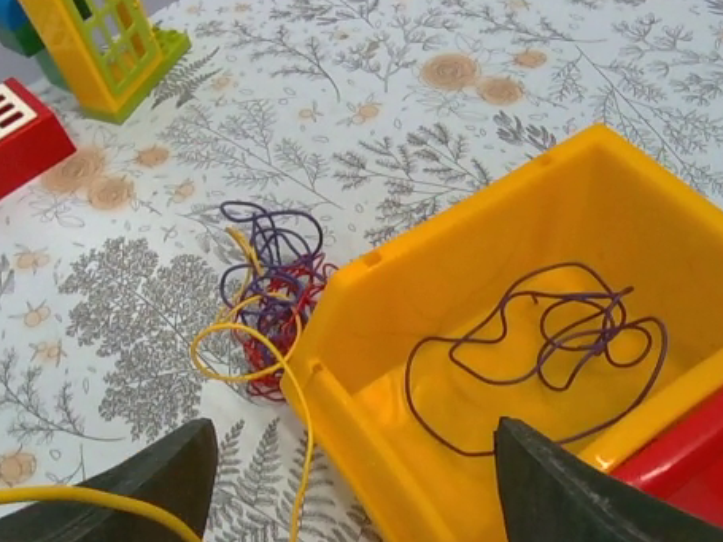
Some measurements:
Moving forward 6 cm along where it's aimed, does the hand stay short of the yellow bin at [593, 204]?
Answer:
yep
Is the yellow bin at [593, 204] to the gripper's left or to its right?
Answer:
right
